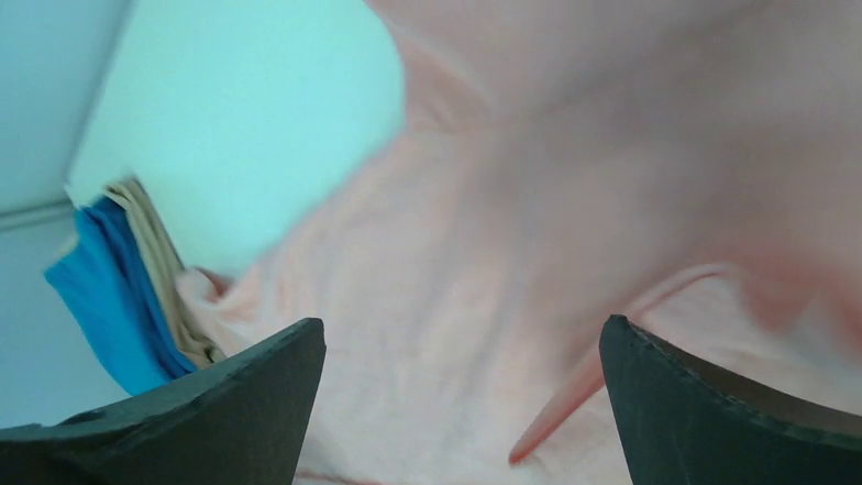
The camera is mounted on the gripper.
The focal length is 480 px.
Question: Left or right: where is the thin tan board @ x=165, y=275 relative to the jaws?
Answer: left

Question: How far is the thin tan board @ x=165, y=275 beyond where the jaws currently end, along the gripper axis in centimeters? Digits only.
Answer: 21.0

